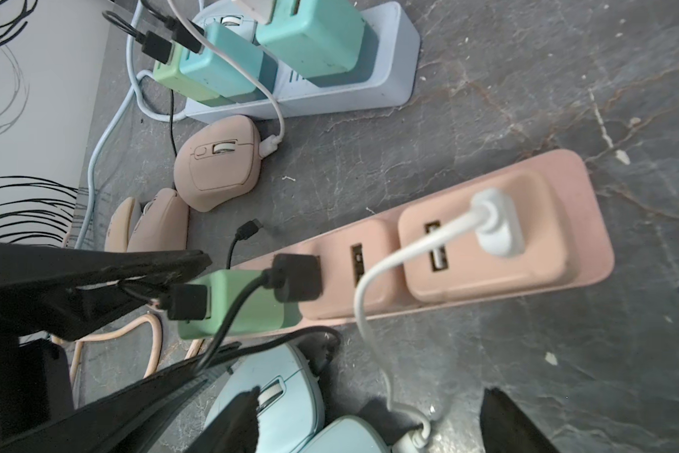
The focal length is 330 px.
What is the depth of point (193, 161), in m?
0.26
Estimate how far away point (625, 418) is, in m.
0.12
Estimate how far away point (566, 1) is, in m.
0.15
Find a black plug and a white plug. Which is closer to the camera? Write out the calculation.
Black plug: pixel (293, 273), depth ≈ 10.0 cm
White plug: pixel (500, 236), depth ≈ 6.5 cm
Depths: 6.5 < 10.0
Closer: white plug
